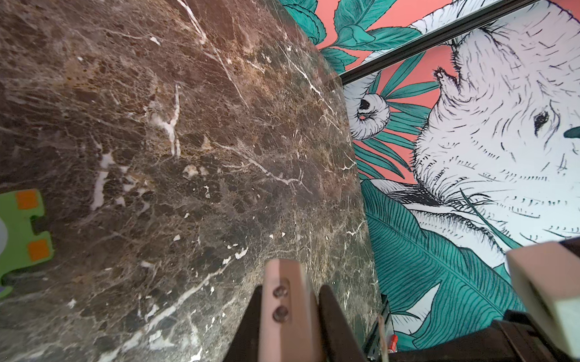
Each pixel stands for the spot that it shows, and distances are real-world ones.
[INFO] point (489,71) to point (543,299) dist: 792 mm
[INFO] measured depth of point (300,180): 404 mm
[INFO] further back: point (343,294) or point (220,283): point (343,294)
